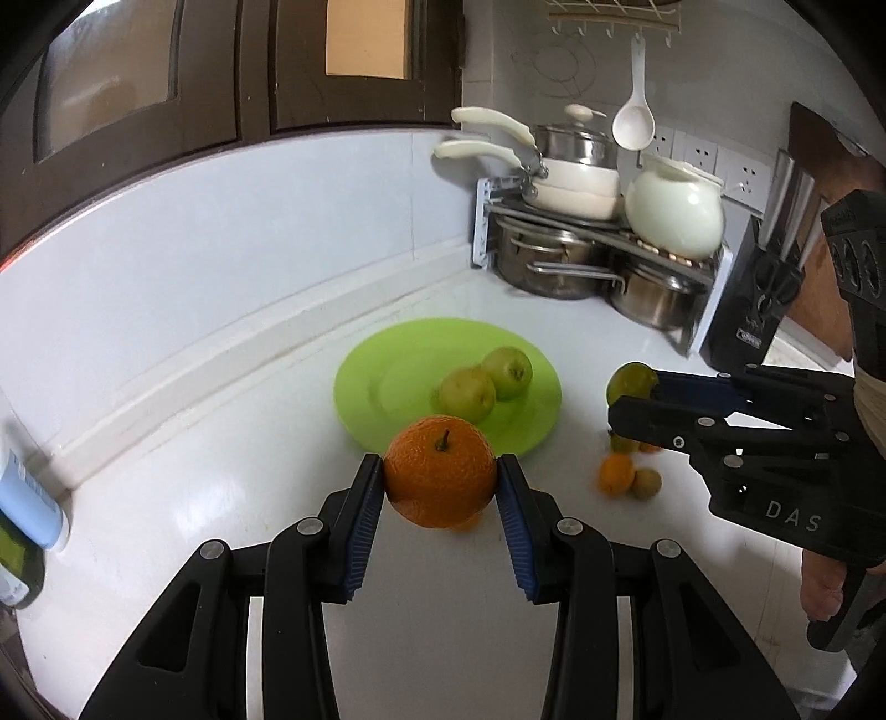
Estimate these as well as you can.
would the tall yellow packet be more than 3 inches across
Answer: The camera can't see the tall yellow packet from here.
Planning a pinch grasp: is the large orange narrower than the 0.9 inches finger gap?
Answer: no
